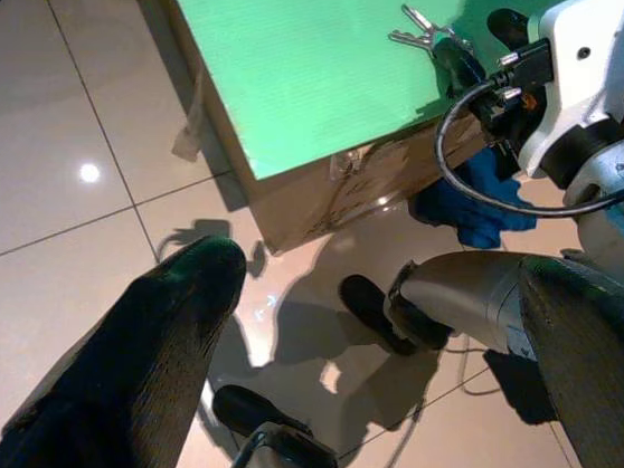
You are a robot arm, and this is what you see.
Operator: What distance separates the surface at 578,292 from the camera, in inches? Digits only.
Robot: 3.2
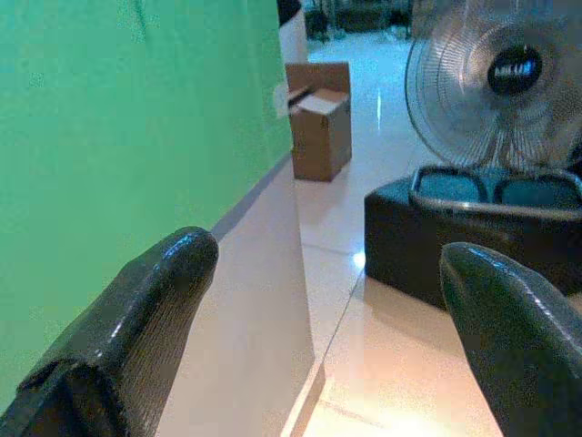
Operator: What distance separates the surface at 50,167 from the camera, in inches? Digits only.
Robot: 8.9
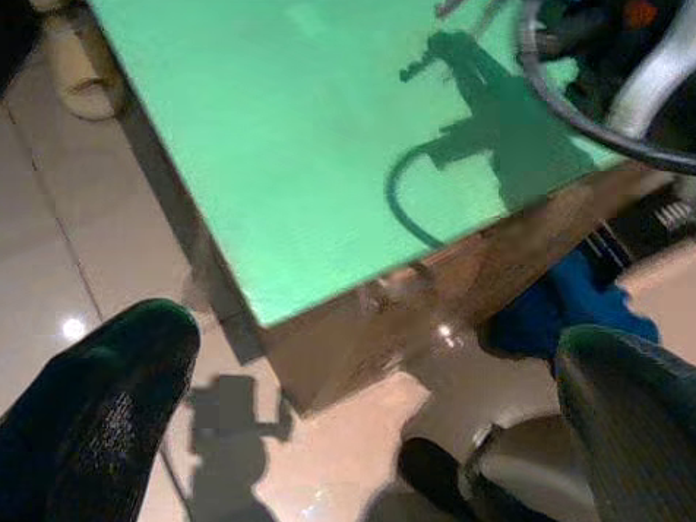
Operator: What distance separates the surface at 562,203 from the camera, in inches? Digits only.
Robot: 15.3
